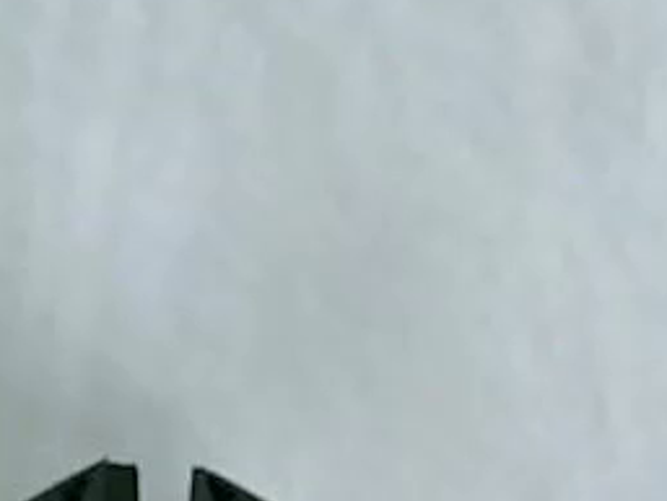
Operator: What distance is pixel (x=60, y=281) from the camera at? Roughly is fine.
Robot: 14 centimeters from the camera.
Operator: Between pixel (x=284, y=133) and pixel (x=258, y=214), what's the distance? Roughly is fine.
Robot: It's about 1 centimeter.
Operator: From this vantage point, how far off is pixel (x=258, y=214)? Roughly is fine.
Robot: The camera is 14 centimeters from pixel (x=258, y=214).
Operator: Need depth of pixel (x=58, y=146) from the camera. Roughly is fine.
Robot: It's about 15 centimeters away.
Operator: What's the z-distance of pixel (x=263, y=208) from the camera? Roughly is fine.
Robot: 14 centimeters or so.
